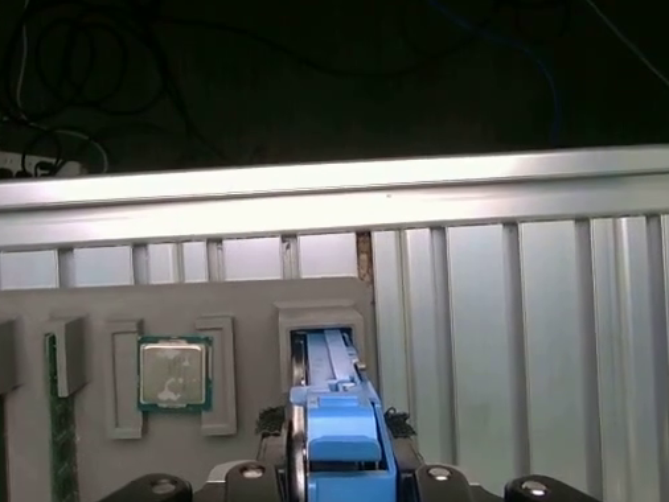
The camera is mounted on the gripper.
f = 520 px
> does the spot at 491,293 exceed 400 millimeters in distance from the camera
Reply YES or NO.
NO.
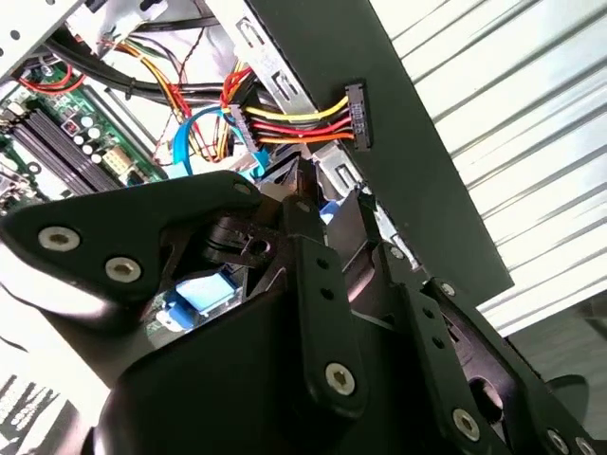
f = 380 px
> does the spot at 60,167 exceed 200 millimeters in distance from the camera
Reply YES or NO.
YES.
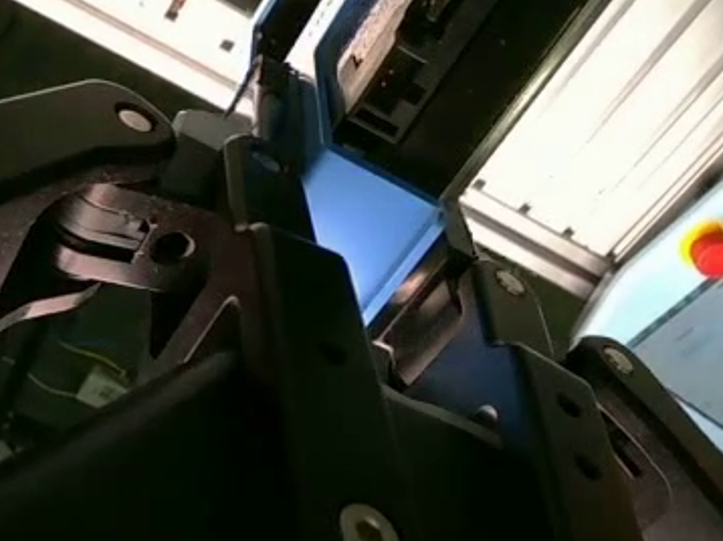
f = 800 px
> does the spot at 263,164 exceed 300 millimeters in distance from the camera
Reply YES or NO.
NO.
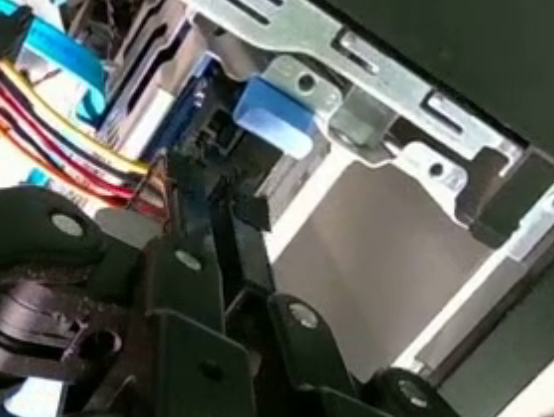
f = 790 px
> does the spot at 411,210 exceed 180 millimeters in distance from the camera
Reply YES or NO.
YES.
